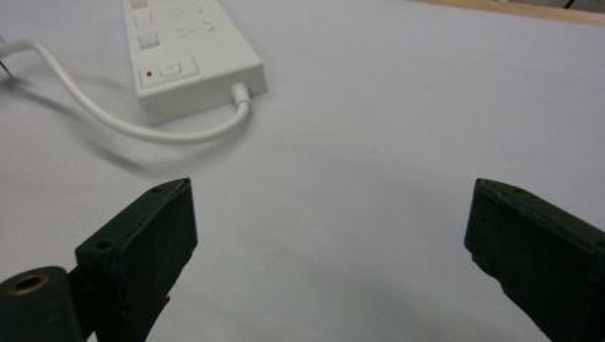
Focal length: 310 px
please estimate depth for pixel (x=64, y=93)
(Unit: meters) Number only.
0.245
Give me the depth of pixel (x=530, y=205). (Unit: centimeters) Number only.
7.6
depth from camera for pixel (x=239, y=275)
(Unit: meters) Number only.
0.139
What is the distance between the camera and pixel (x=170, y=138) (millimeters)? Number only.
187
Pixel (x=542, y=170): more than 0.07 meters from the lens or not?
Yep
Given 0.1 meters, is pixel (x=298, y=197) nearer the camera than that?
Nope
